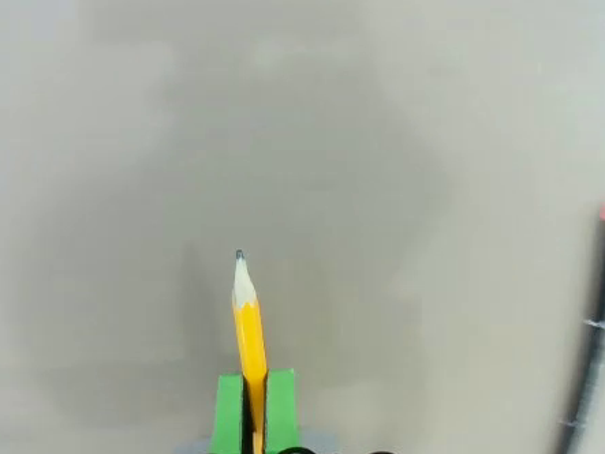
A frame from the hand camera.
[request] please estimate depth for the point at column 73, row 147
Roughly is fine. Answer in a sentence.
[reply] That's 137 mm.
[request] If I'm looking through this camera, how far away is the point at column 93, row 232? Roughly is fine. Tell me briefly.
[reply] Somewhere near 145 mm.
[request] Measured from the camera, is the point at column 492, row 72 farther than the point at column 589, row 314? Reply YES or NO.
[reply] NO
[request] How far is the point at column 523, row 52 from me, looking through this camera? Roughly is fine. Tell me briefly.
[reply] 148 mm from the camera.
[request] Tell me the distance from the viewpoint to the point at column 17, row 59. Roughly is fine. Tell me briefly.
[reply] Maybe 127 mm.
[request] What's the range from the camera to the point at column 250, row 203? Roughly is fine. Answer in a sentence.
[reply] It's about 150 mm away.
